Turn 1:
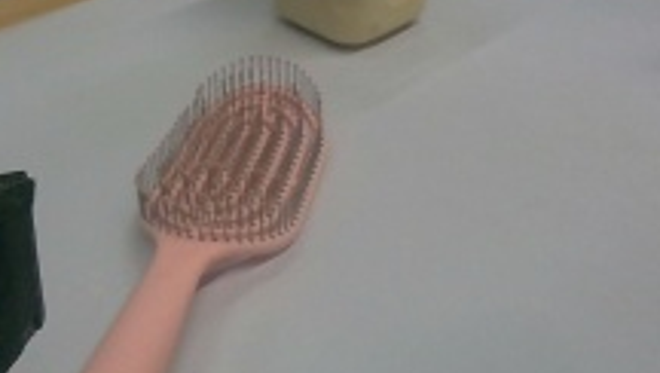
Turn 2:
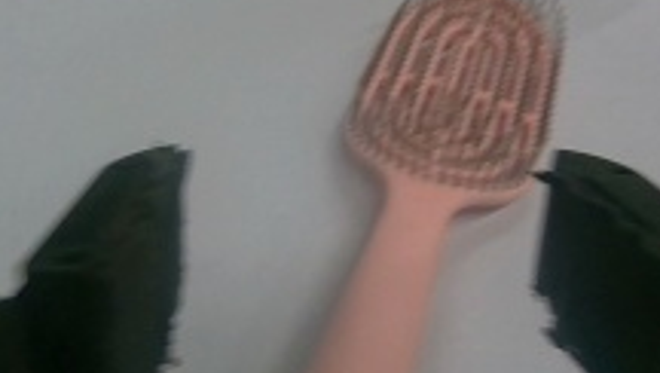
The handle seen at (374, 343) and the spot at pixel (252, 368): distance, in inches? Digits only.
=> 1.7
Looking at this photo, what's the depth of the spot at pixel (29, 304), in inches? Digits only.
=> 2.7
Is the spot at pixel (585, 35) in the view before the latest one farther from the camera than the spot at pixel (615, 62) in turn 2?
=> yes
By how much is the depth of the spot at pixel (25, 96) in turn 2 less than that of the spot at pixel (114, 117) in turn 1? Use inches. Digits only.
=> 4.1
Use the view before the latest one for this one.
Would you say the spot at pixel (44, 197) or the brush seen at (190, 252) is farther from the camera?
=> spot at pixel (44, 197)
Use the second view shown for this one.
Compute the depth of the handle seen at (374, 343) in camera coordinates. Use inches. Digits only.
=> 6.8
